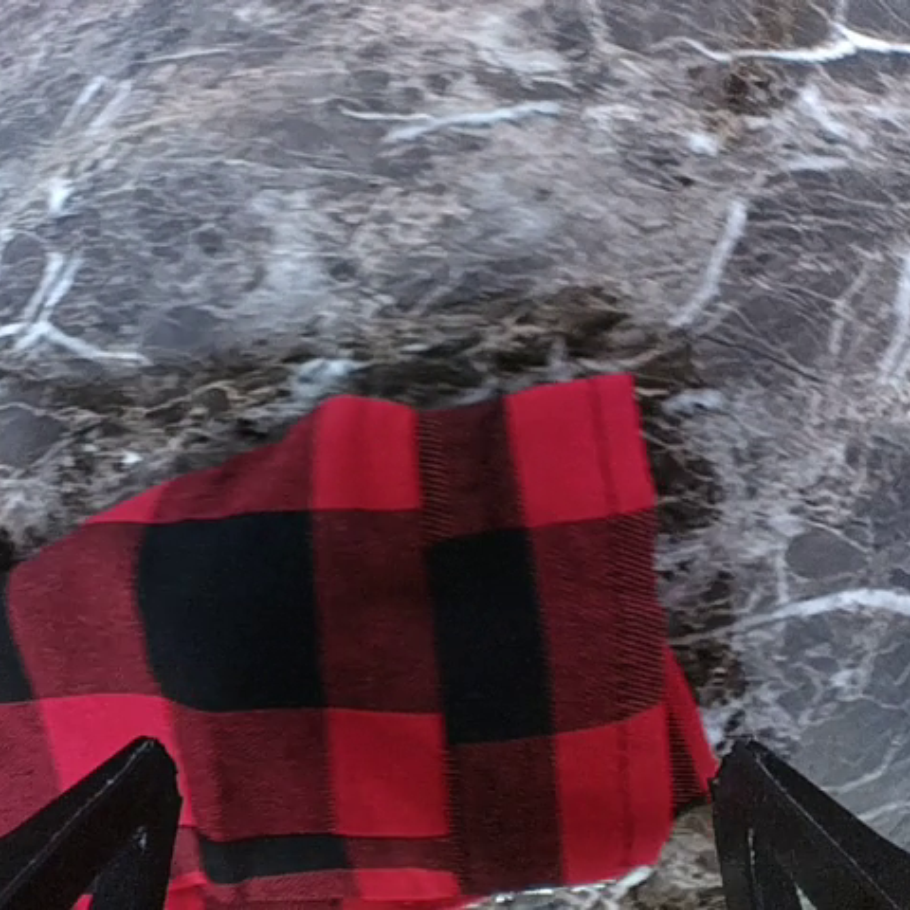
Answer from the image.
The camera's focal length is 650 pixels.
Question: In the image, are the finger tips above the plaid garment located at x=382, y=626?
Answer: No

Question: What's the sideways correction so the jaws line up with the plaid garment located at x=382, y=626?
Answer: 1.2 centimetres left

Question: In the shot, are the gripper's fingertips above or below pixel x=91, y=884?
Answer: Above

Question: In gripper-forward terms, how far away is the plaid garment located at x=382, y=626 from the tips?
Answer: About 2.7 centimetres

